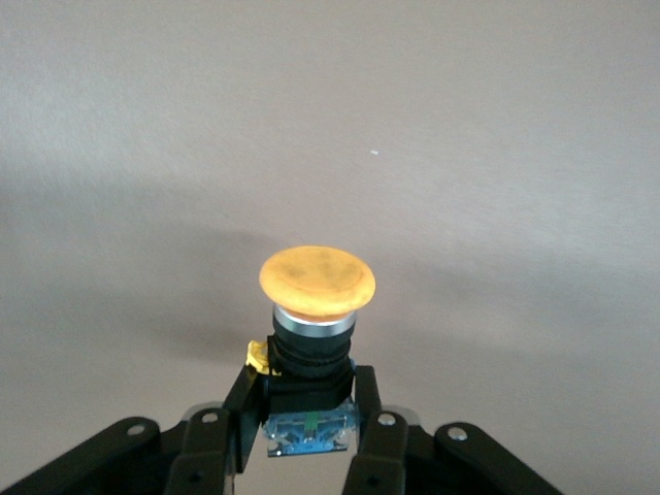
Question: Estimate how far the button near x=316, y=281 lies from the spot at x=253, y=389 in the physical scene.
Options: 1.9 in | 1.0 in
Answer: 1.9 in

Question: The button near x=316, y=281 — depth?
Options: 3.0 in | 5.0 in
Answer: 5.0 in

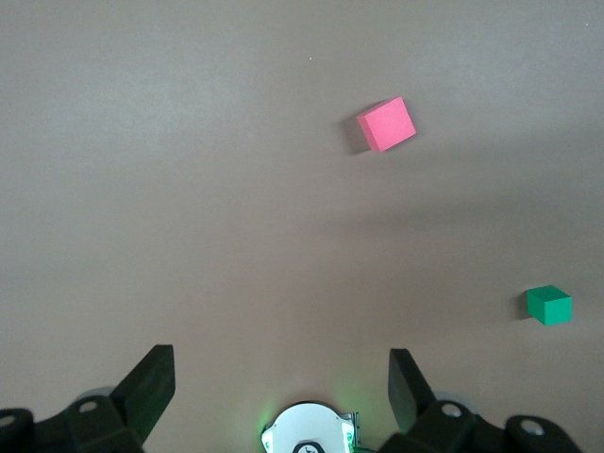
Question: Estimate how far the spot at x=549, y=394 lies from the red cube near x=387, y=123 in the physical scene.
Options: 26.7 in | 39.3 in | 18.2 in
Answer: 26.7 in

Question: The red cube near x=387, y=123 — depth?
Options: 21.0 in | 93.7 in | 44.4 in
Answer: 21.0 in

